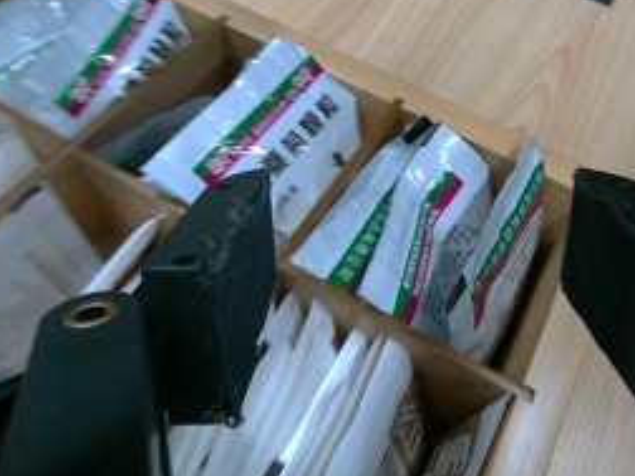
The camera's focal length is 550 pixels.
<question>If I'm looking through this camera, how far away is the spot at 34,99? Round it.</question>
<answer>0.17 metres</answer>
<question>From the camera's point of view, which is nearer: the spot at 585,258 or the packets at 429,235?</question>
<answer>the spot at 585,258</answer>
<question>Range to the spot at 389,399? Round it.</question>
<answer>0.13 metres</answer>
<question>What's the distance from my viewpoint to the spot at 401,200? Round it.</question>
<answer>0.16 metres</answer>
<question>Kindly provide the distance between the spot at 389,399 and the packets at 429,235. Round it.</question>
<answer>0.05 metres</answer>
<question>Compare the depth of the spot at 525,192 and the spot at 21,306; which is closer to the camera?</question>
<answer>the spot at 525,192</answer>
